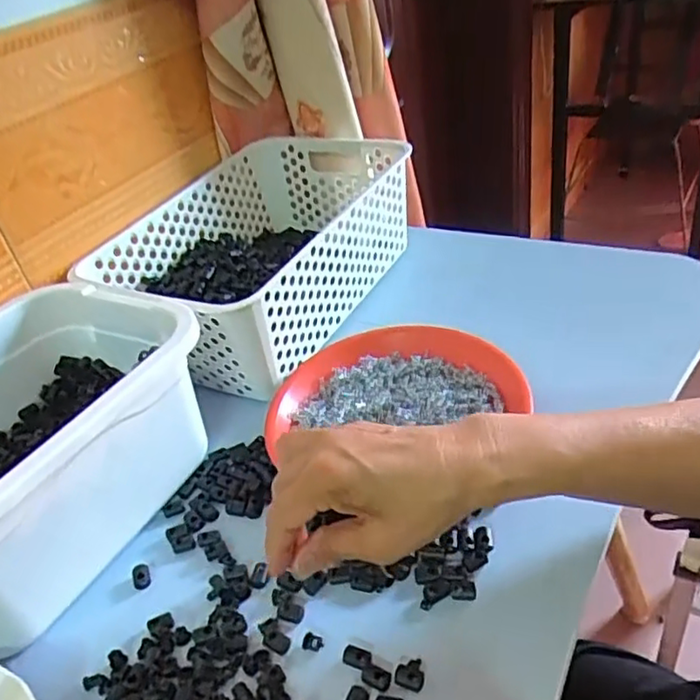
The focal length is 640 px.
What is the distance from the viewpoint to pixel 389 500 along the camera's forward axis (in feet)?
1.091

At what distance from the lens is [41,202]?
530 millimetres

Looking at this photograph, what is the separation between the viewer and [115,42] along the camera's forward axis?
56.3cm

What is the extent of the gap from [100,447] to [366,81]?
0.495 metres

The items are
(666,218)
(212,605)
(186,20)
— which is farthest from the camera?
(666,218)

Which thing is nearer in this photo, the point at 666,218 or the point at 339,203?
the point at 339,203

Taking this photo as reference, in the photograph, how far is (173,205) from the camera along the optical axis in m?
0.639

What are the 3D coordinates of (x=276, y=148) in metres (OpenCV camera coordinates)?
(-0.082, -0.224, 0.713)

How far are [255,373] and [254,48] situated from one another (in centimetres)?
34.2

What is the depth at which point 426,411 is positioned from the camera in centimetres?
49.4

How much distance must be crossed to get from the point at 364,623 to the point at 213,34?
54.7cm

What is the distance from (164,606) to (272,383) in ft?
0.639

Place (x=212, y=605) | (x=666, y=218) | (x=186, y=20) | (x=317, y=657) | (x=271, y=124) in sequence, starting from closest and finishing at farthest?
(x=317, y=657)
(x=212, y=605)
(x=186, y=20)
(x=271, y=124)
(x=666, y=218)

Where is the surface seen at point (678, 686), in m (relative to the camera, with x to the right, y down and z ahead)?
(0.254, 0.260, 0.496)

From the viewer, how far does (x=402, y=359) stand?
0.543m

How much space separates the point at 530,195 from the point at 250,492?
1636 millimetres

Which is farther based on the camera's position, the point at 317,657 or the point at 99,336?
the point at 99,336

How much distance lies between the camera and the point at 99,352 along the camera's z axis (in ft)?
1.766

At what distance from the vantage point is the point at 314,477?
33.4 centimetres

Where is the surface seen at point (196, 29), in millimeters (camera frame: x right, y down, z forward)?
(-147, -306, 613)

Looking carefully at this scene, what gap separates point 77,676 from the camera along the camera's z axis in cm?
37.0

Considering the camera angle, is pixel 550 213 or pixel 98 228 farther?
pixel 550 213

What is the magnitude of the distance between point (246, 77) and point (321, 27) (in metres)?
0.090
